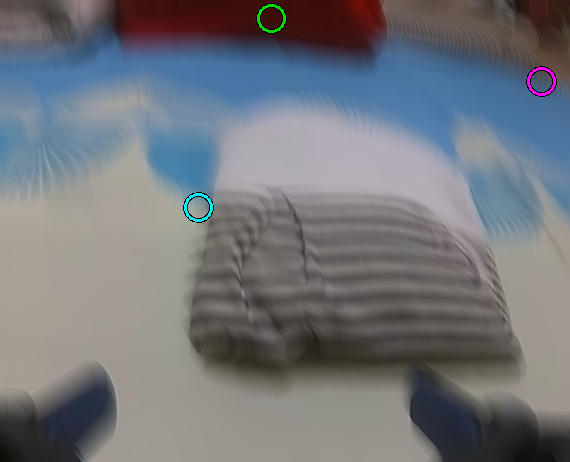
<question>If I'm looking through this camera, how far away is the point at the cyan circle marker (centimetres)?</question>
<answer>45.5 cm</answer>
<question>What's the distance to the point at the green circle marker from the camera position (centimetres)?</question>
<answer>88.3 cm</answer>
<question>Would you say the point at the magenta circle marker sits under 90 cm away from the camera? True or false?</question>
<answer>false</answer>
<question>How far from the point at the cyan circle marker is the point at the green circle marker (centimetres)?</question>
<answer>60.9 cm</answer>
